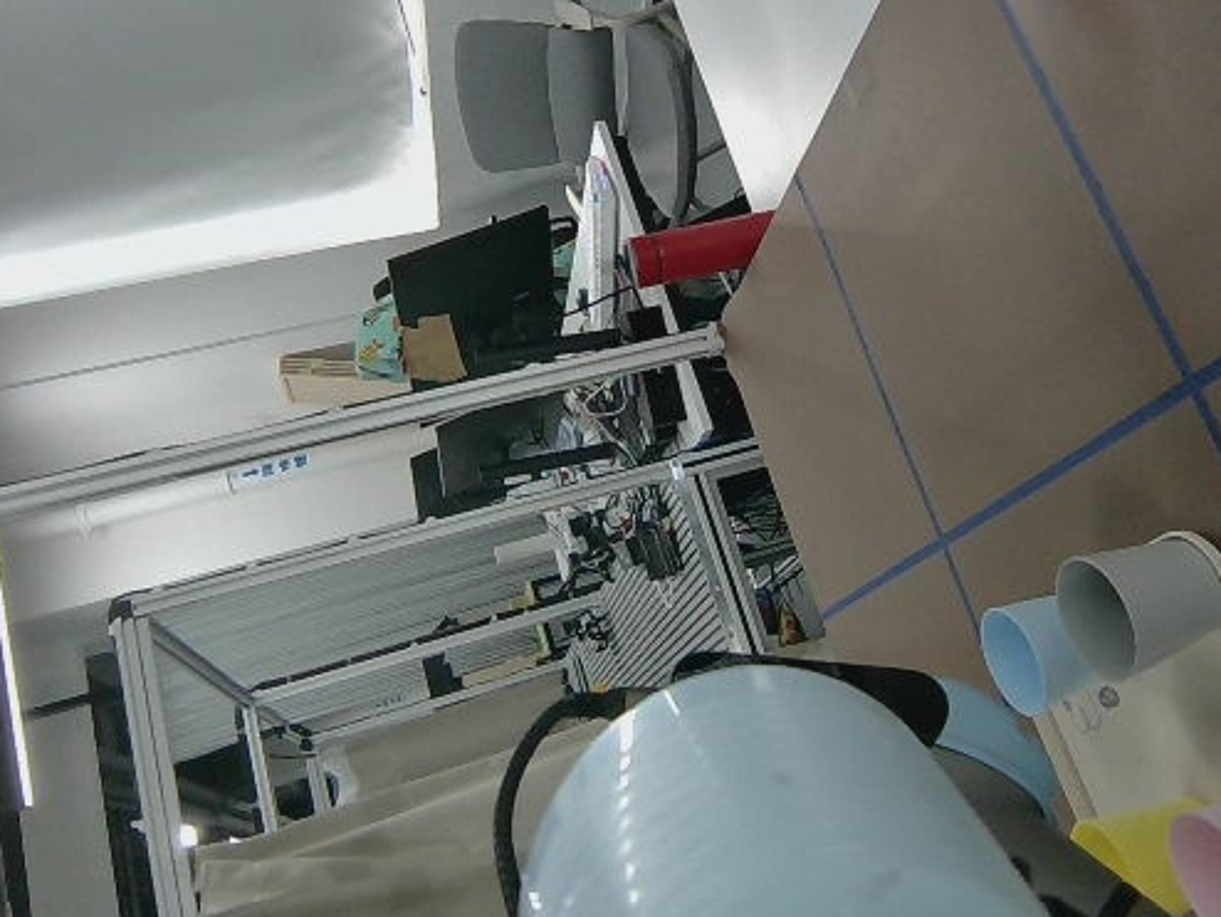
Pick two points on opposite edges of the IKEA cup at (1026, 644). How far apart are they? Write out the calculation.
Physical span ≈ 6.8 cm
Endpoints: (1007, 607), (1056, 701)
Span in pixels = sqrt((1056 - 1007)^2 + (701 - 607)^2) = 106 px
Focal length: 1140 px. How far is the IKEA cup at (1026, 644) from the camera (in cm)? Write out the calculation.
Distance from the camera = focal length * physical span / span in pixels = 1140 * 6.8 / 106 = 73.1 cm
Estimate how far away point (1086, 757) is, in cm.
89.8
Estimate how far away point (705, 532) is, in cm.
203.3
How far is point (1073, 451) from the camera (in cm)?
82.2
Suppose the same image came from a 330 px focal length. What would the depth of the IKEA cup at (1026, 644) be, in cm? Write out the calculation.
Distance from the camera = focal length * physical span / span in pixels = 330 * 6.8 / 106 = 21.2 cm
